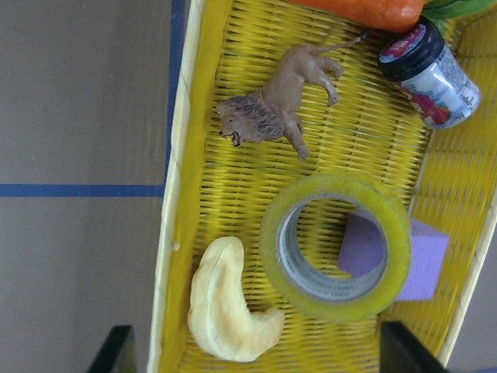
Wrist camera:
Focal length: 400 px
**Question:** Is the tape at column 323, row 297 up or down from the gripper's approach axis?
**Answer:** down

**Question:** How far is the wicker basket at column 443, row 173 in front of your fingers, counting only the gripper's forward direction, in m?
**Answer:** 0.192

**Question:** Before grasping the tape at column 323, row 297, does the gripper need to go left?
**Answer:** no

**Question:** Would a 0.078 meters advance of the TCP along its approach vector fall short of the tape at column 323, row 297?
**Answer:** yes

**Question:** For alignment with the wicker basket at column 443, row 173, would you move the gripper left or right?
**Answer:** right

